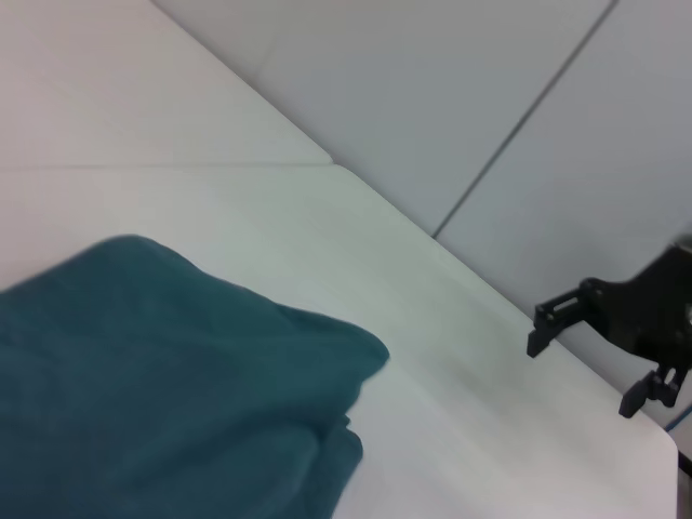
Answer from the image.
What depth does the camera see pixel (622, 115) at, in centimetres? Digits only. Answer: 77
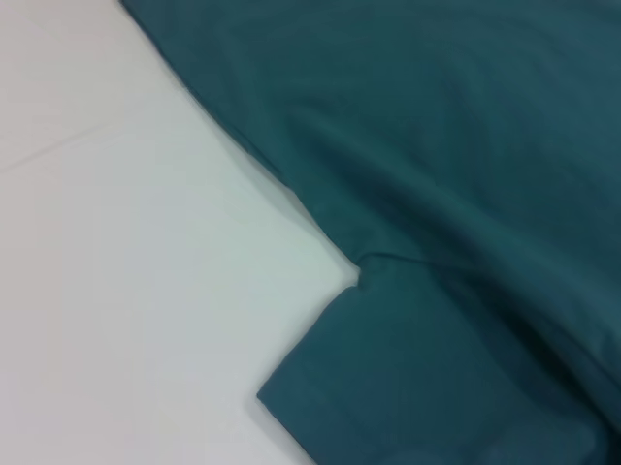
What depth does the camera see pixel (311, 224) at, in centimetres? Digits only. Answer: 29
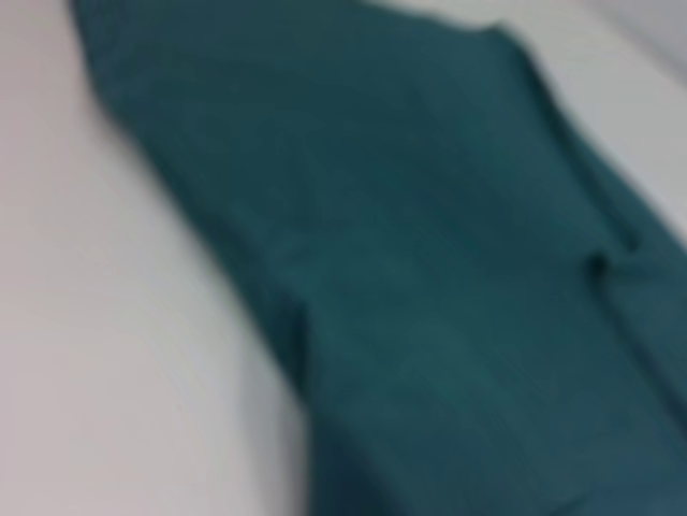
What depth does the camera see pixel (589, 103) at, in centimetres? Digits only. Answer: 81
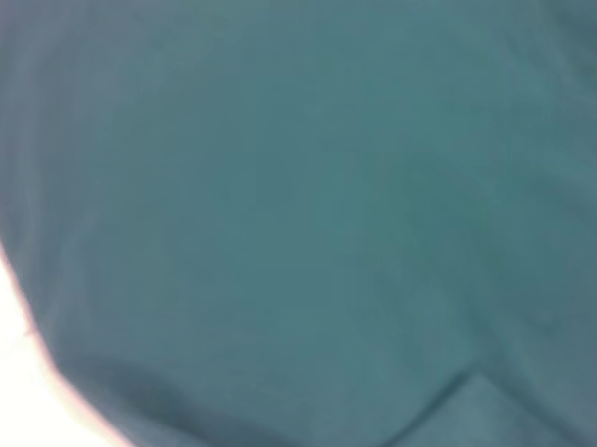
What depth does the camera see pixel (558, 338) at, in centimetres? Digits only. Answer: 30
